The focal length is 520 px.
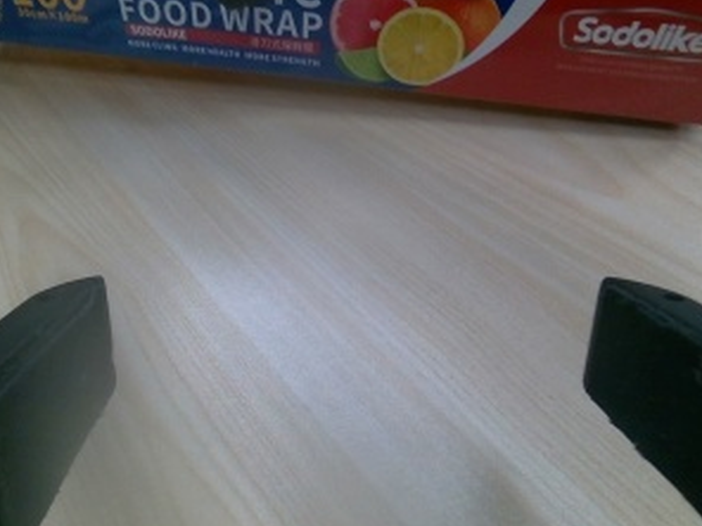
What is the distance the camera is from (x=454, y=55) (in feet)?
0.629

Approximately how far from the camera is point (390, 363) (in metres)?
0.151

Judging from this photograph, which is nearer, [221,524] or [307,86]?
[221,524]

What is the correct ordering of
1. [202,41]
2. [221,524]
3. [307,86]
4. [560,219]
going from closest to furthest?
[221,524] → [560,219] → [202,41] → [307,86]

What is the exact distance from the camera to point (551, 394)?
145 mm

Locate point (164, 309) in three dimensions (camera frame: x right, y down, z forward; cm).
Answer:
(-6.1, 1.5, 16.4)

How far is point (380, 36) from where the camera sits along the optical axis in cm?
19.2

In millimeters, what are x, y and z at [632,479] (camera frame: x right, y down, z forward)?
(68, 53, 132)

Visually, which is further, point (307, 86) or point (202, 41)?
point (307, 86)

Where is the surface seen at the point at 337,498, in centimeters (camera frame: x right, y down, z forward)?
(-0.4, 6.0, 13.0)

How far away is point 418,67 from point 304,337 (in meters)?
0.112

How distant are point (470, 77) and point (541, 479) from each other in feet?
0.456

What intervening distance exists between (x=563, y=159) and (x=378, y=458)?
0.129m

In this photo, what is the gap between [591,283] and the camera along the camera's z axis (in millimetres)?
165

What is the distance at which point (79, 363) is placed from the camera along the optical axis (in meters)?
0.075

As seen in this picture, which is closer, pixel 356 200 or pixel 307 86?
pixel 356 200

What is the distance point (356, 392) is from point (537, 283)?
66 millimetres

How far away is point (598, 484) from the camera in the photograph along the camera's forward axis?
0.131m

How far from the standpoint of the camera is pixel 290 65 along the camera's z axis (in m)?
0.205

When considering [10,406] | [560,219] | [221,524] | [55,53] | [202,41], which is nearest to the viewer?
[10,406]

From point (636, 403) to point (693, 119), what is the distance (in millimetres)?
147

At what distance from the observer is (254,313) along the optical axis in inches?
6.37

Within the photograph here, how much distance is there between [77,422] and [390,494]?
0.083m
